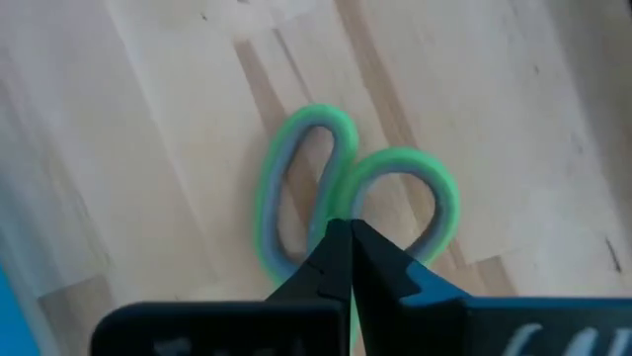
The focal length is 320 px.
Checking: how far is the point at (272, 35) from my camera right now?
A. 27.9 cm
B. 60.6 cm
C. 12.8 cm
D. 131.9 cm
C. 12.8 cm
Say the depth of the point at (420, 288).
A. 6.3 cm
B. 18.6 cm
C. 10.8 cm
A. 6.3 cm
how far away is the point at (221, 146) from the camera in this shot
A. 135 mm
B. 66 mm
A. 135 mm
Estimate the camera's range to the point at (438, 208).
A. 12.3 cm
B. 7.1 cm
A. 12.3 cm
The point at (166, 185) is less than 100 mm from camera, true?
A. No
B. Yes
A. No
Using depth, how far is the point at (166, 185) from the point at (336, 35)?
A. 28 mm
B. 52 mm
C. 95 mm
C. 95 mm
